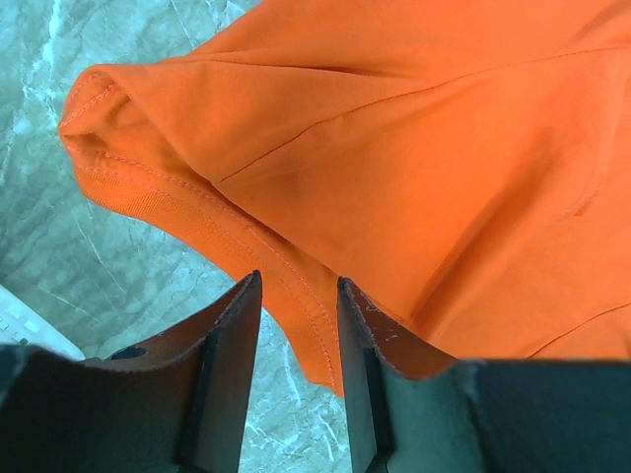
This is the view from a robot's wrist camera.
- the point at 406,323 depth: 23.4cm
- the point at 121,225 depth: 19.6cm
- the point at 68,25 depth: 16.6cm
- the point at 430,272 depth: 22.5cm
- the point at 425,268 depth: 22.4cm
